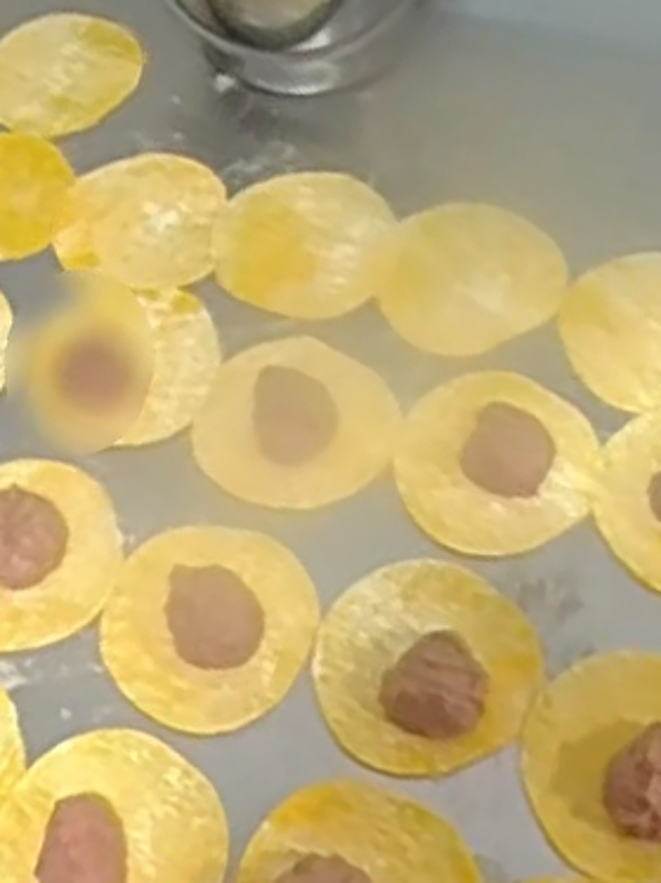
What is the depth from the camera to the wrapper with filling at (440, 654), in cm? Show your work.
Edge pixels: (311, 667), (543, 667)
Real size parallel to the image plane ≈ 8.6 cm
Size in pixels = 543 − 311 = 232 px
Focal length ≈ 1360 px
Distance from the camera = focal length × real size ÷ size in pixels = 1360 × 8.6 ÷ 232 = 50.4 cm
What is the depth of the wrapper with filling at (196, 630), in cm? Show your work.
Edge pixels: (98, 627), (317, 627)
Real size parallel to the image plane ≈ 8.3 cm
Size in pixels = 317 − 98 = 219 px
Distance from the camera = focal length × real size ÷ size in pixels = 1360 × 8.3 ÷ 219 = 51.5 cm
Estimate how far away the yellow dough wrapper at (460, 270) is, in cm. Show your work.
Edge pixels: (379, 287), (567, 285)
Real size parallel to the image plane ≈ 8.2 cm
Size in pixels = √((567 − 379)² + (287 − 285)²) = 188 px
Distance from the camera = focal length × real size ÷ size in pixels = 1360 × 8.2 ÷ 188 = 59.3 cm
